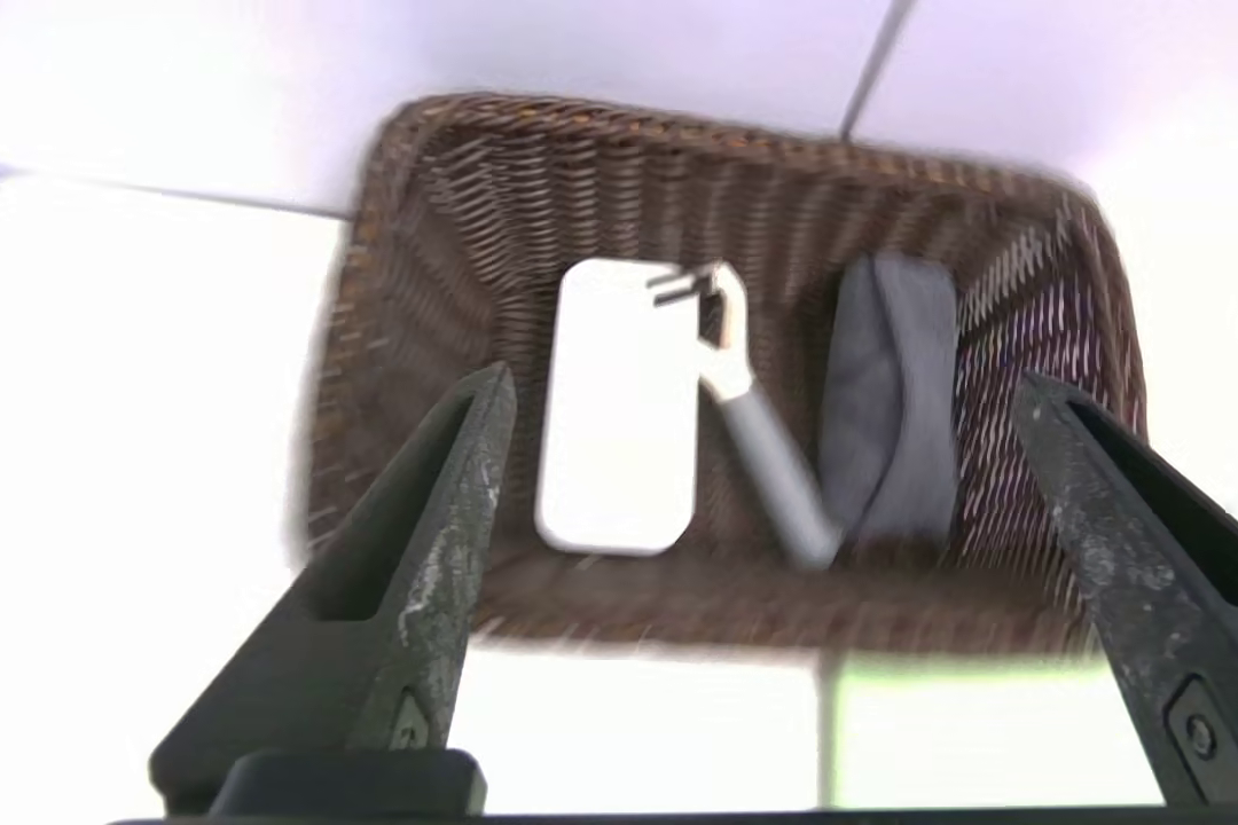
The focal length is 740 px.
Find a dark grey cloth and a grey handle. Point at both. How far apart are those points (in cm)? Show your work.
Dark grey cloth: pixel (887, 442), depth: about 30.5 cm
Grey handle: pixel (811, 536), depth: about 32.6 cm
Offset across the image: about 5.1 cm
Depth offset = 32.6 - 30.5 = 2.1 cm
Distance = sqrt(offset across the image^2 + depth offset^2) = sqrt(5.1^2 + 2.1^2) = 5.5 cm
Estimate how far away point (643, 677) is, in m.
0.33
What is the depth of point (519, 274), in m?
0.36
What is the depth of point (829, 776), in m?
0.32
